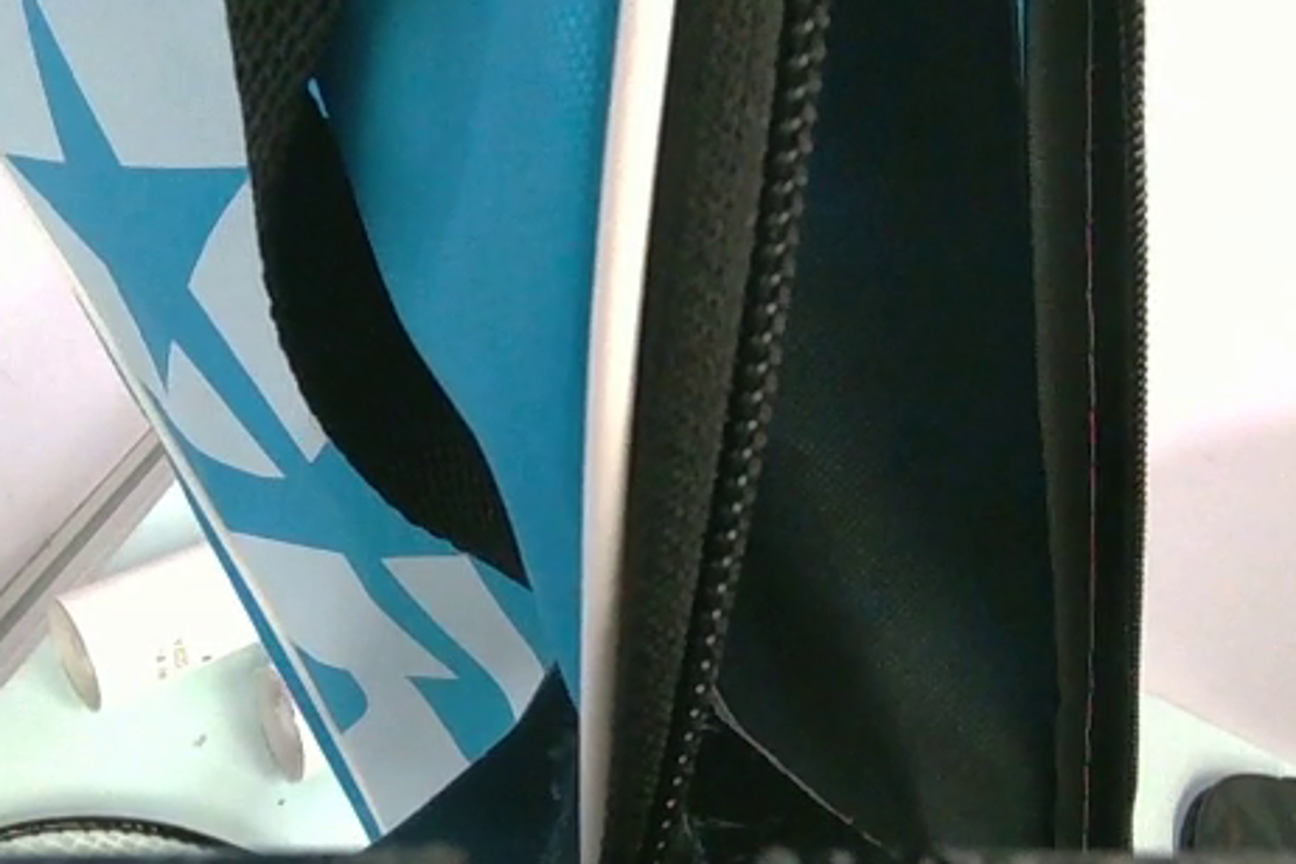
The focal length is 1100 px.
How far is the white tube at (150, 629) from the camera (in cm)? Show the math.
Physical span ≈ 5.9 cm
Opposite edges: (126, 574), (171, 677)
Span in the image = √((171 - 126)² + (677 - 574)²) = 112 px
Depth = focal length × physical span / span in the image = 1100 × 5.9 / 112 = 57.9 cm
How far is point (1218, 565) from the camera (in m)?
0.82
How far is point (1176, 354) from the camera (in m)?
0.71
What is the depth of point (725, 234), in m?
0.07
